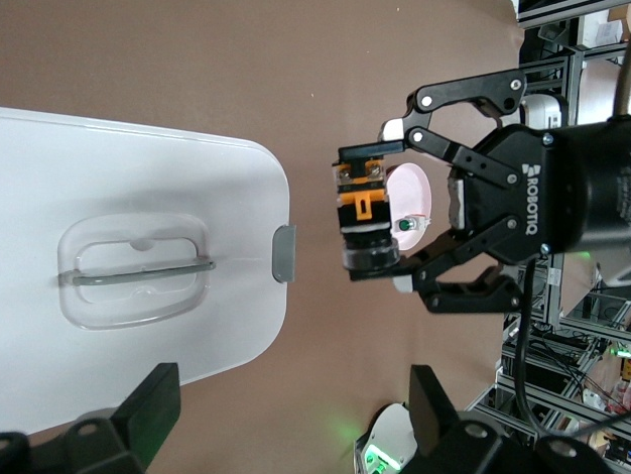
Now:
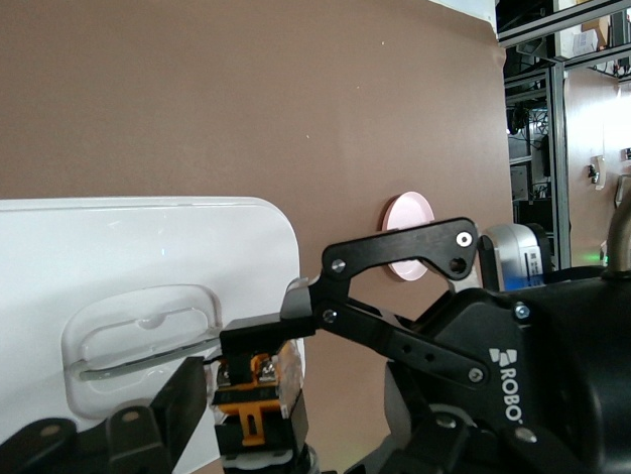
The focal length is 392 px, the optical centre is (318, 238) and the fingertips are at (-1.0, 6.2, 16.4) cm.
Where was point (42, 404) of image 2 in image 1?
[37, 304]
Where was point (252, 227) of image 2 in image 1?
[247, 169]
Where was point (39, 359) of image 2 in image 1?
[36, 262]
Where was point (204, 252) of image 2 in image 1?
[198, 186]
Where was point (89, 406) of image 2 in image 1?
[79, 313]
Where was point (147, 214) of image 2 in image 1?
[147, 141]
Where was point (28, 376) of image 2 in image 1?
[26, 276]
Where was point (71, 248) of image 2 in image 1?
[72, 163]
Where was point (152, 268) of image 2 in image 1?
[148, 194]
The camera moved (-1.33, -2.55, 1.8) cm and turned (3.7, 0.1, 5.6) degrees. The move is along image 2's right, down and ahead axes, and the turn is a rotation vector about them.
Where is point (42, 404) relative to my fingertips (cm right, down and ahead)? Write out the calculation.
In image 1: (37, 304)
Lens distortion: small
Corrected for the turn = (37, 304) rotated by (-3.7, -0.1, -5.6) degrees = (41, 358)
Disparity in y = 358 − 404 = -46 px
Pixels from centre = 358 − 238 = 120 px
Depth = (focal length × move down − pixels from centre × move ahead) / disparity = (392 × (-2.55) − 120 × 1.8) / (-46) = (-999.6 − 216) / (-46) = -1215.6 / (-46) = 26.4 cm
Right of the camera ≈ -18.8 cm
Down from the camera ≈ 11.4 cm
Offset = (right, down, depth) − fingertips = (-18.8, 11.4, 26.4) − (-1.0, 6.2, 16.4) = (-17.8, 5.2, 10.0) cm
Between the fingers? no
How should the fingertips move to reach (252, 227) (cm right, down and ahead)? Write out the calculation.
In image 1: (247, 169)
Lens distortion: small
Corrected for the turn = (247, 169) rotated by (-3.7, -0.1, -5.6) degrees = (242, 202)
Disparity in y = 202 − 227 = -25 px
Pixels from centre = 202 − 238 = -36 px
Depth = (focal length × move down − pixels from centre × move ahead) / disparity = (392 × (-2.55) − (-36) × 1.8) / (-25) = (-999.6 − (-64.8)) / (-25) = -934.8 / (-25) = 37.4 cm
Right of the camera = (x − centre x) × depth / focal length = (252 − 318) × 37.4 / 392 = -6.3 cm
Down from the camera = (y − centre y) × depth / focal length = (227 − 238) × 37.4 / 392 = -1.0 cm
Offset = (right, down, depth) − fingertips = (-6.3, -1.0, 37.4) − (-1.0, 6.2, 16.4) = (-5.3, -7.2, 21.0) cm
Between the fingers? no
